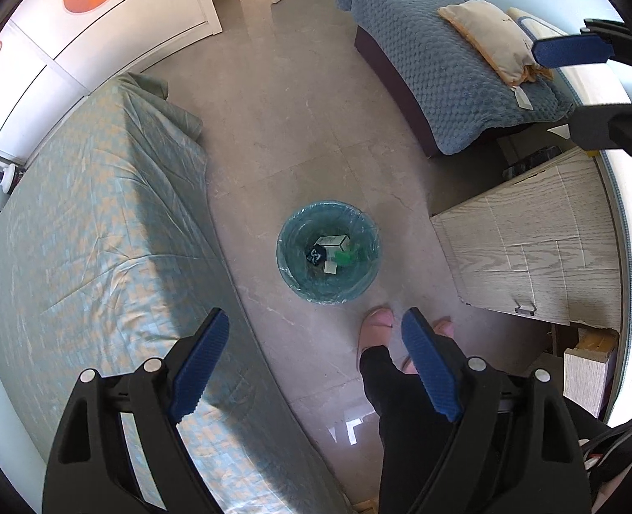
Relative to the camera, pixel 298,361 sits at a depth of 0.81 metres.
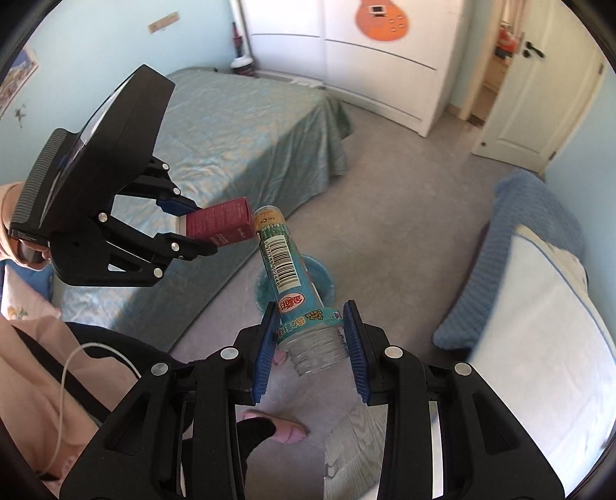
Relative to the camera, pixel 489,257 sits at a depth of 0.62 metres.
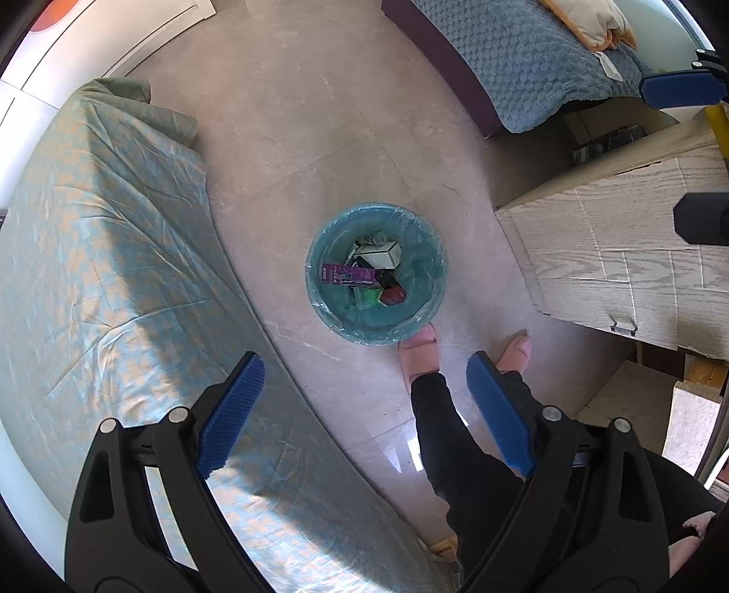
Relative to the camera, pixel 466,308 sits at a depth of 0.74 metres.
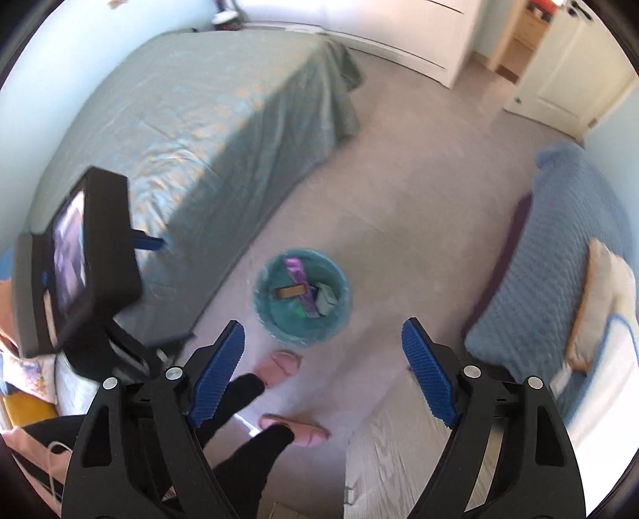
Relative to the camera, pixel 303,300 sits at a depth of 0.74 metres.
